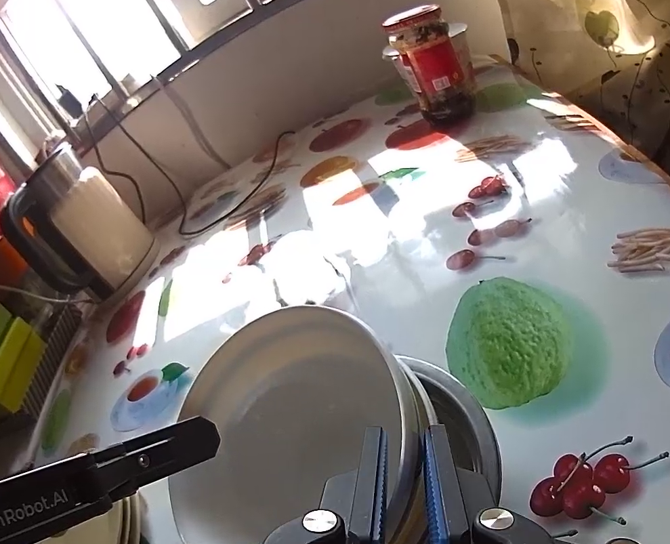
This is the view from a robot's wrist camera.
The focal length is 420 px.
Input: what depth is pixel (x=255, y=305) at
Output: 36.3 cm
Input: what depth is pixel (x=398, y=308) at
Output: 27.4 cm
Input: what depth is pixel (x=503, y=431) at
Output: 18.0 cm
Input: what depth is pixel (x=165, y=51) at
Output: 60.3 cm
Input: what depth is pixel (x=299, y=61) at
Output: 61.5 cm
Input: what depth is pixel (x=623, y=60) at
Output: 38.2 cm
